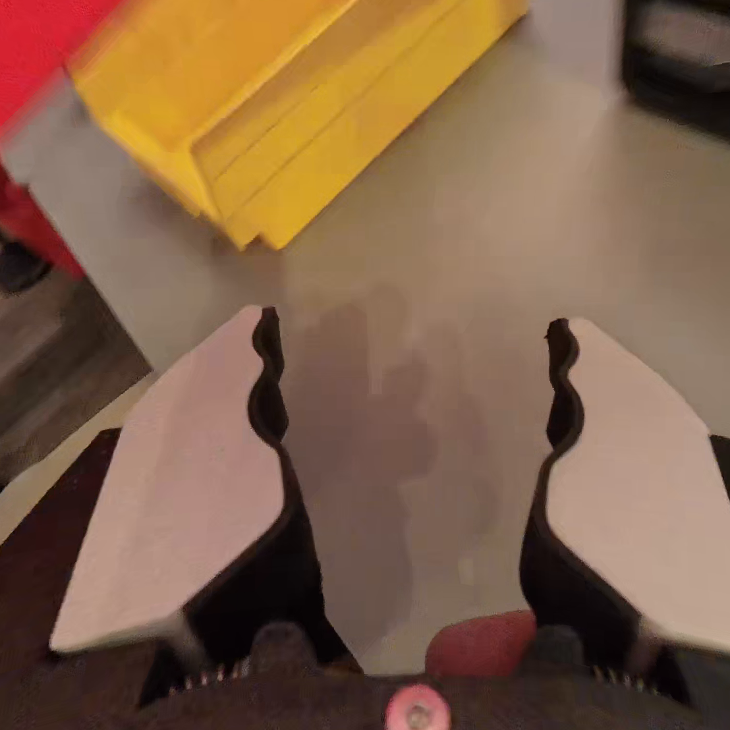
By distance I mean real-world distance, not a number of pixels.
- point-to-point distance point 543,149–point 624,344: 14.8 centimetres.
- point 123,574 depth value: 6.9 centimetres.
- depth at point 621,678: 6.4 centimetres.
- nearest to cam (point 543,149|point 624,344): Point 624,344.
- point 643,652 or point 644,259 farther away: Point 644,259.
